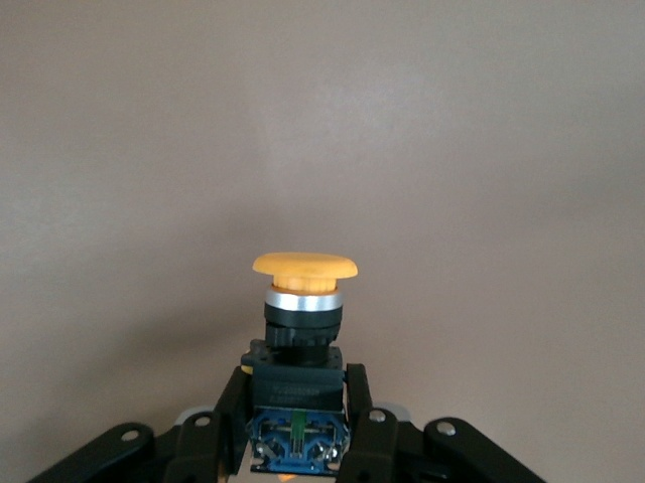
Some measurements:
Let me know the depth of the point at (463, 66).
Roughly 44.5 centimeters.
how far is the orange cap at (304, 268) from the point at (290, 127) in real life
33.4 centimeters or so.
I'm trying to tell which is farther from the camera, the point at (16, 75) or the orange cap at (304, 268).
The point at (16, 75), it's more distant.
